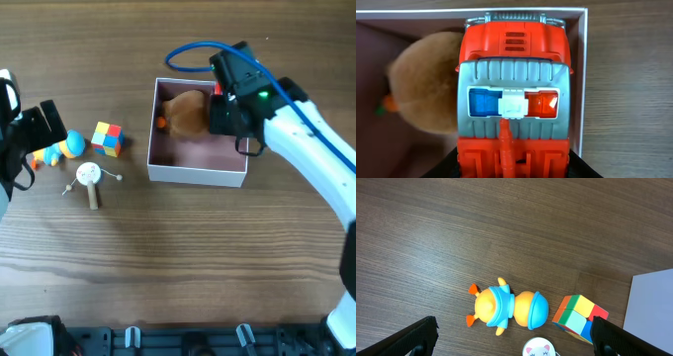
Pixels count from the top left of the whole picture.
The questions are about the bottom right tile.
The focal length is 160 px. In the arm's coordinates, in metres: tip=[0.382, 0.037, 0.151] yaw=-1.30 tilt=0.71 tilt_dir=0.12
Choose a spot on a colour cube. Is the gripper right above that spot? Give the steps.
Colour cube: pixel (580, 318)
Going straight down, the gripper lands at: (501, 314)
Offset right in the image ~ 0.107 m
Offset up in the image ~ -0.004 m
Image right, in the arm's axes = (cos(yaw), sin(yaw)) = (cos(-1.30), sin(-1.30)) = (0.267, -0.964)
Image up, in the arm's axes = (-sin(yaw), cos(yaw)) = (0.964, 0.267)
Move = offset right * image right + offset up * image up = 0.107 * (0.267, -0.964) + (-0.004) * (0.964, 0.267) = (0.025, -0.104) m
Goal = tip + move = (0.382, 0.037) + (0.025, -0.104) = (0.407, -0.067) m
Length of the move = sqrt(0.025**2 + (-0.104)**2) = 0.107 m
Lined up (within 0.02 m)? 0.107 >= 0.02, so no
